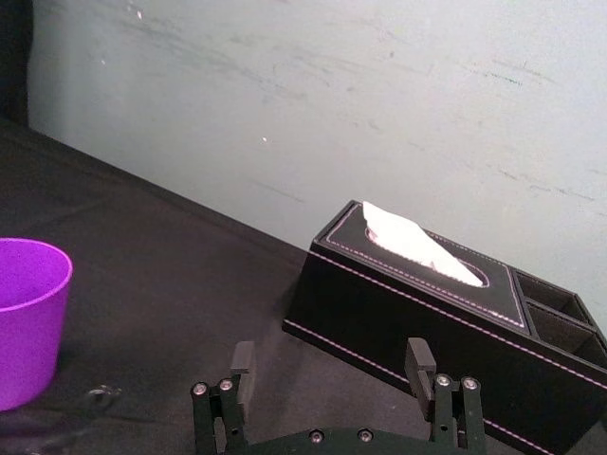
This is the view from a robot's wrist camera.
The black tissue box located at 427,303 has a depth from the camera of 28 centimeters.
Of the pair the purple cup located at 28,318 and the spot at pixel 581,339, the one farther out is the spot at pixel 581,339.
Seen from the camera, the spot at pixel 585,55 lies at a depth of 51 centimeters.
